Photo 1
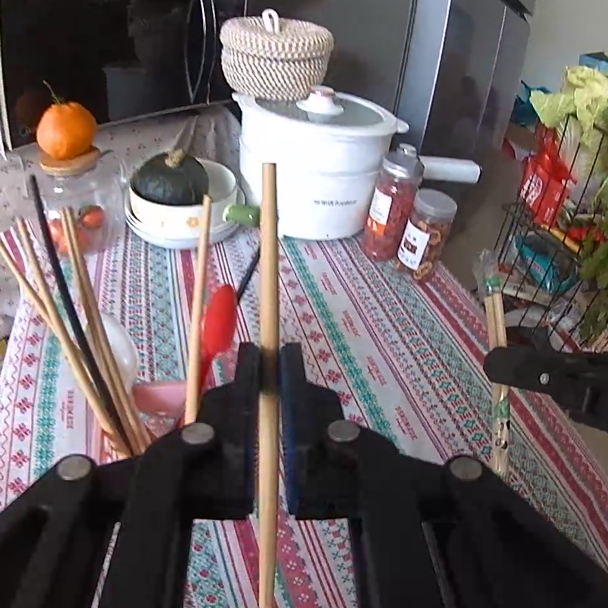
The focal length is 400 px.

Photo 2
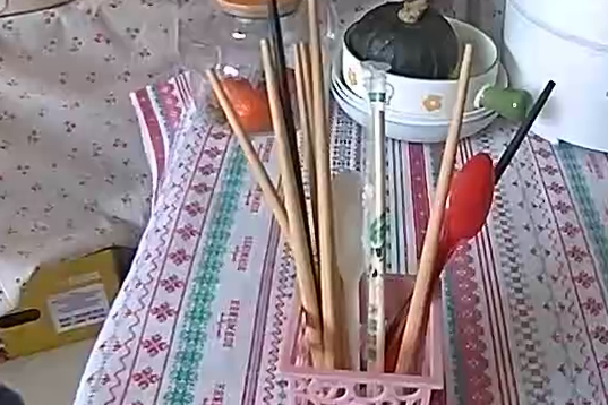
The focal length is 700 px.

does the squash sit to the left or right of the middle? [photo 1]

left

